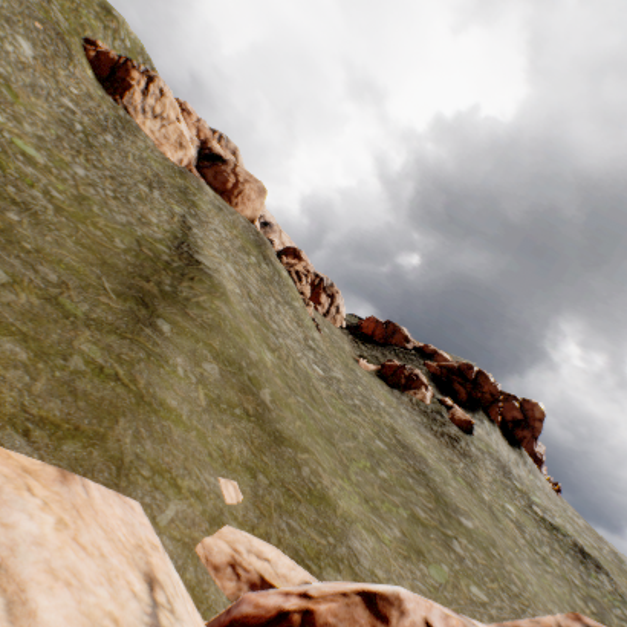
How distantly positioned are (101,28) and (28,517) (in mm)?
75170

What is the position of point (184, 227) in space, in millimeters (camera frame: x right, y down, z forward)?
(-9294, -6292, 36753)

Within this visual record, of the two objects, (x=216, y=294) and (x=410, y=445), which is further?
(x=410, y=445)

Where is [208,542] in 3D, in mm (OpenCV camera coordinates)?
(-2708, 6055, 13111)

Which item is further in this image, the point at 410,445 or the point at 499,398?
the point at 499,398

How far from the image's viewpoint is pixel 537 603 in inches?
974

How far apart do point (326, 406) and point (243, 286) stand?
1114 cm

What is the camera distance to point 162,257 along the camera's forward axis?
28.7 m

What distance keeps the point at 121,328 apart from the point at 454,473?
30.0 meters

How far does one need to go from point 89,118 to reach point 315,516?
3718cm

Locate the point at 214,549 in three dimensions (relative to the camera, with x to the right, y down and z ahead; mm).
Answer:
(-2523, 6197, 12970)

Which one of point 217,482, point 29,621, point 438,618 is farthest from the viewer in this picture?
point 217,482

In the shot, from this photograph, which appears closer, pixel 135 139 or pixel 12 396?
pixel 12 396

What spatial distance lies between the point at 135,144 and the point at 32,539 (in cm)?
4700

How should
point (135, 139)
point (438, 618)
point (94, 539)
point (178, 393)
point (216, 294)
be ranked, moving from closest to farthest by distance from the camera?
1. point (94, 539)
2. point (438, 618)
3. point (178, 393)
4. point (216, 294)
5. point (135, 139)

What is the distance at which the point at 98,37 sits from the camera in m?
62.9

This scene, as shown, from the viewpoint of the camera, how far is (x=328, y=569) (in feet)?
51.9

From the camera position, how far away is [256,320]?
32.3 meters

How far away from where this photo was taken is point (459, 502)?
102ft

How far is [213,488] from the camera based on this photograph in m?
15.3

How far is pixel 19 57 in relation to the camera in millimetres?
36747

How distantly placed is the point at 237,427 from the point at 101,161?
25166 millimetres

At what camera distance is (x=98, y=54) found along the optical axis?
54.6 metres
